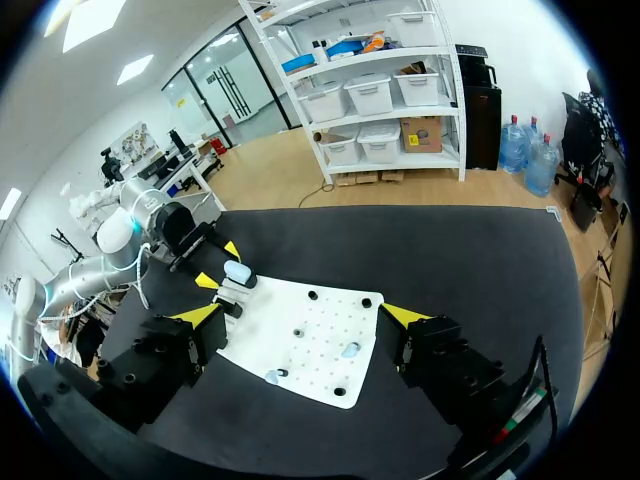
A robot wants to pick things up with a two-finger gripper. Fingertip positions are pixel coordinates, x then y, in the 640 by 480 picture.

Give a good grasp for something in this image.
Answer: [[232, 328], [251, 301]]

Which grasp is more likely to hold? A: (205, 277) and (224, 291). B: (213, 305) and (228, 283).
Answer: A

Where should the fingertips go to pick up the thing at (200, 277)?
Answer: [[205, 297], [219, 277]]

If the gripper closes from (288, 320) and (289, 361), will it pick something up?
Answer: No

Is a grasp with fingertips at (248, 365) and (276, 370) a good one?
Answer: No

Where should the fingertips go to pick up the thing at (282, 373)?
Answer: [[276, 391], [283, 361]]

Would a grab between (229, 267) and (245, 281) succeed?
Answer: No

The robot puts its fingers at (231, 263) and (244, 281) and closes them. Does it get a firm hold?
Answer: No

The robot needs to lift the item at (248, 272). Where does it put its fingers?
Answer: [[236, 289], [250, 266]]

